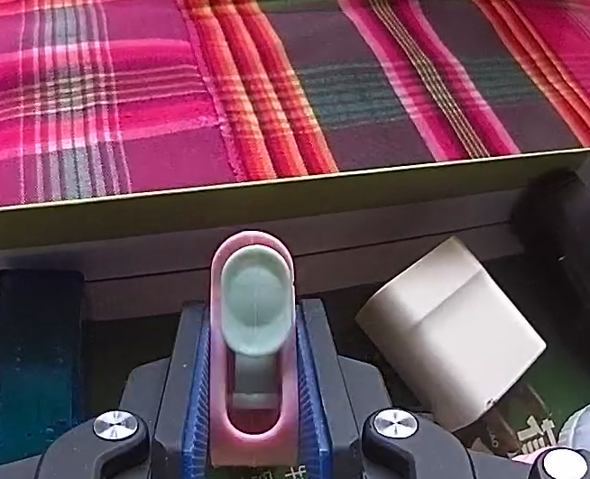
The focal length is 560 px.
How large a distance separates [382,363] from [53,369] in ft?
0.261

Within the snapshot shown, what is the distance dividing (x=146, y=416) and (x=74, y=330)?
0.129 ft

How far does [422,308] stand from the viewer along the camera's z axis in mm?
128

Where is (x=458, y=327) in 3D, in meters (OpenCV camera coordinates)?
(0.039, 0.021, 0.129)

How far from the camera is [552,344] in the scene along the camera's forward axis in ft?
0.508

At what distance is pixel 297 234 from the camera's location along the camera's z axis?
0.454 feet

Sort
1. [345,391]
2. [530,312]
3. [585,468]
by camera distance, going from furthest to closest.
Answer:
[530,312] > [345,391] > [585,468]

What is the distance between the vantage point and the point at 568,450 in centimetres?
7.5

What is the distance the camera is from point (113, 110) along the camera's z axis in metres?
0.170

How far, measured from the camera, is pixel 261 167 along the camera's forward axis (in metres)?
0.171

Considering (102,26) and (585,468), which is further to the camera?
(102,26)

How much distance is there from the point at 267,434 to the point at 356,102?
129 millimetres

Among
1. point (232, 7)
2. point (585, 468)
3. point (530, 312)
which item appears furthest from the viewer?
point (232, 7)

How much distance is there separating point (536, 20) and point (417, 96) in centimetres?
11.4

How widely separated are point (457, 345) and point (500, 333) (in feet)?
0.044

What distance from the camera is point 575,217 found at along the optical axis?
147mm

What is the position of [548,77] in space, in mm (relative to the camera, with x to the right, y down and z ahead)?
(119, -72, 231)

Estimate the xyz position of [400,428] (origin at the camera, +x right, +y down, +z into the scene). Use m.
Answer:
(0.017, 0.030, 0.083)

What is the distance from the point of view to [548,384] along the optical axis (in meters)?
0.148

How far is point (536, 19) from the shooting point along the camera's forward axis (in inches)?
10.11

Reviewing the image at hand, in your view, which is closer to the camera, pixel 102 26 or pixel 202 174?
pixel 202 174

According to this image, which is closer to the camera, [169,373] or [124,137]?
[169,373]

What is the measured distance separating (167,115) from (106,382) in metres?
0.089
